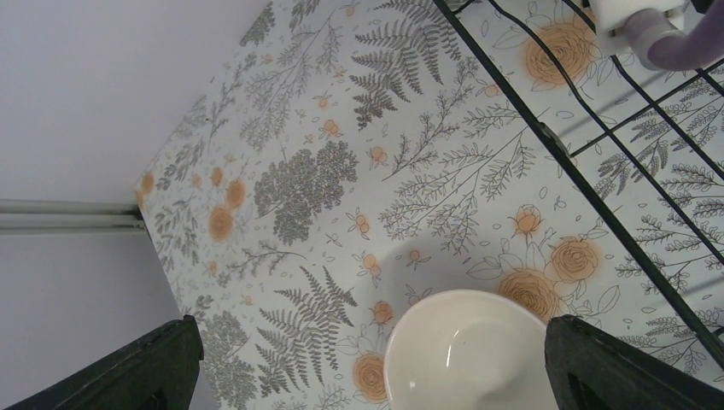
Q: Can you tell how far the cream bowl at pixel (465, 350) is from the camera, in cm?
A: Its depth is about 26.7 centimetres.
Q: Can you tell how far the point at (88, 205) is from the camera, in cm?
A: Its depth is about 49.1 centimetres.
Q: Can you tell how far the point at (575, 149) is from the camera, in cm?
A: Its depth is about 24.9 centimetres.
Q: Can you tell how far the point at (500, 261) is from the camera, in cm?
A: Its depth is about 26.9 centimetres.
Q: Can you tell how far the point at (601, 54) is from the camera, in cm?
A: Its depth is about 24.3 centimetres.
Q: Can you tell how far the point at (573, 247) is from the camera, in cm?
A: Its depth is about 24.6 centimetres.
